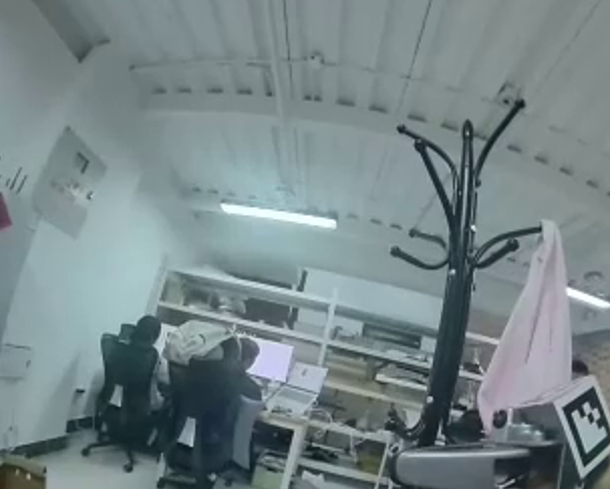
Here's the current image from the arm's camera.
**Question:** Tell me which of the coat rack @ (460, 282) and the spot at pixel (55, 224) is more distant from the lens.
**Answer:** The spot at pixel (55, 224) is further away.

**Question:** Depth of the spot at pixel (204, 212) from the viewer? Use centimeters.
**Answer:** Its depth is about 401.2 cm.

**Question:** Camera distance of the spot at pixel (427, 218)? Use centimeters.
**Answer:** The depth is 314.4 cm.

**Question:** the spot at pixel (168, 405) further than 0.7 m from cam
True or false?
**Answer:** True.

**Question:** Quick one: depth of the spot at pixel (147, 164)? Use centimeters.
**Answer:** 258.0 cm or so.

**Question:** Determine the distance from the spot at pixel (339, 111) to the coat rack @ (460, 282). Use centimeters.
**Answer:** They're about 193.1 cm apart.

